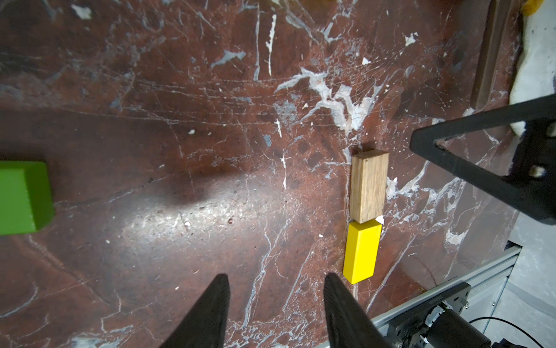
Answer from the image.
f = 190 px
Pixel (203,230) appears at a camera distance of 14 cm.
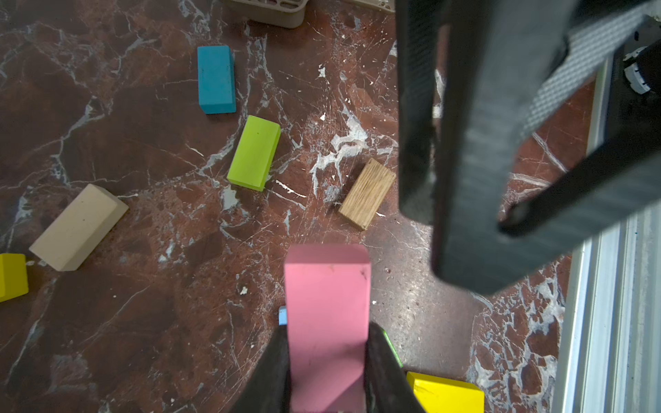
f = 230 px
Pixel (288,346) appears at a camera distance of 8 cm.
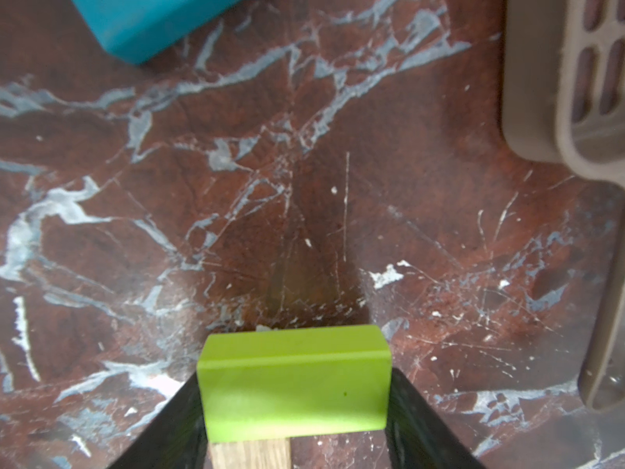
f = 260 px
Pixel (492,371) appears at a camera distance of 13 cm.
